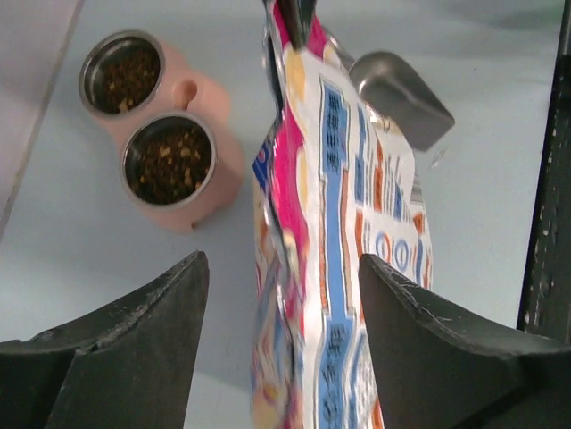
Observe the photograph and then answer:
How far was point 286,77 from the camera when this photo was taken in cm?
18.8

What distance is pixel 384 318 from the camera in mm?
112

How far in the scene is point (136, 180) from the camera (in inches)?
19.68

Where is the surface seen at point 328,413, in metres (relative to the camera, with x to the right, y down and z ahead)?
(0.023, 0.104, 0.200)

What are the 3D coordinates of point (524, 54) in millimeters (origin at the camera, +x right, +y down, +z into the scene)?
(290, -195, 463)

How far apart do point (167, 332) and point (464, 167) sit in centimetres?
43.4

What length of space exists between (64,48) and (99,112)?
207 millimetres

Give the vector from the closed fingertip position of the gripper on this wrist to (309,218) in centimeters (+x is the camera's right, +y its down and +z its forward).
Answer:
(1.4, -1.6, 4.7)

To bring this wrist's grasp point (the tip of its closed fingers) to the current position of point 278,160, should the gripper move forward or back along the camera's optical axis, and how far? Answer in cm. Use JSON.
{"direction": "forward", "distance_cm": 2.5}

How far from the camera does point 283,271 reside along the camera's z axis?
17.6cm

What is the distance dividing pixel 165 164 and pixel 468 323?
46.4 centimetres

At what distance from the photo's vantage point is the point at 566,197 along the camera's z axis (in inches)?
16.49

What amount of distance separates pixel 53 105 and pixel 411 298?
2.238 ft

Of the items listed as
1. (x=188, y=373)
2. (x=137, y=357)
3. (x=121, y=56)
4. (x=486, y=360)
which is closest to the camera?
(x=486, y=360)

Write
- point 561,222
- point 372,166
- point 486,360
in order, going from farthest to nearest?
point 561,222 > point 372,166 > point 486,360

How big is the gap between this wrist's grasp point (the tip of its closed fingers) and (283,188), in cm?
4.0

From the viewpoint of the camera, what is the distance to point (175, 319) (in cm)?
10.9

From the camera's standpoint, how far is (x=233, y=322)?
1.557 feet

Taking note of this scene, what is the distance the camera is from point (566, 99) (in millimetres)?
440

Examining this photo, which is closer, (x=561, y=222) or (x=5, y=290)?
(x=561, y=222)

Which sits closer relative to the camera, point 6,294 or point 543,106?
point 543,106

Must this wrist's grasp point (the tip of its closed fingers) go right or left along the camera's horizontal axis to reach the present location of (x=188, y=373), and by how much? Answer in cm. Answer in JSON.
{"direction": "left", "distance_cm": 2.9}

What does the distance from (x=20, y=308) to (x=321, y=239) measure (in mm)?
541

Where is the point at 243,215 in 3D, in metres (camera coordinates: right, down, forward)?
(-0.055, 0.002, 0.499)

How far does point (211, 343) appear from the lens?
0.475 metres

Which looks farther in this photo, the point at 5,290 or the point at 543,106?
the point at 5,290

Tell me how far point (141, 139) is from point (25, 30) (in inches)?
11.09
